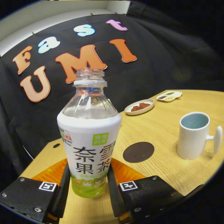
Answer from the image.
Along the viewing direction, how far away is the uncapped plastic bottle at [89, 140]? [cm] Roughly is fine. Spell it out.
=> Seven centimetres.
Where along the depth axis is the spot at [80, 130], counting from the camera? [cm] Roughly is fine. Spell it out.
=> Seven centimetres.
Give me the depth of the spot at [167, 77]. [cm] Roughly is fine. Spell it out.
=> Eighty-five centimetres.
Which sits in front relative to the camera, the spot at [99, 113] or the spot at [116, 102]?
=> The spot at [99, 113].
